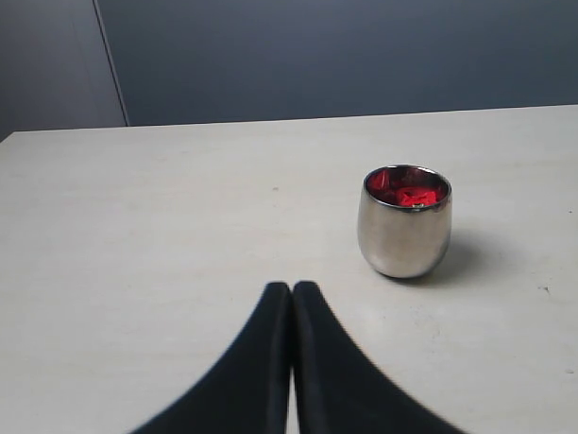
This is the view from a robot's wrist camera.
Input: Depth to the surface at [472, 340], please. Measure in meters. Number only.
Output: 0.356
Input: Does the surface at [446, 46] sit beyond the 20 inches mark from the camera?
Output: Yep.
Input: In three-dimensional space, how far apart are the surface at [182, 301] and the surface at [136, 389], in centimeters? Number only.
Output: 8.6
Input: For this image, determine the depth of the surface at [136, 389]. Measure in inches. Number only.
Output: 13.2
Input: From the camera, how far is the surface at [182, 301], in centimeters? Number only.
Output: 40.4
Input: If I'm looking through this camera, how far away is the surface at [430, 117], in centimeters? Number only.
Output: 71.0
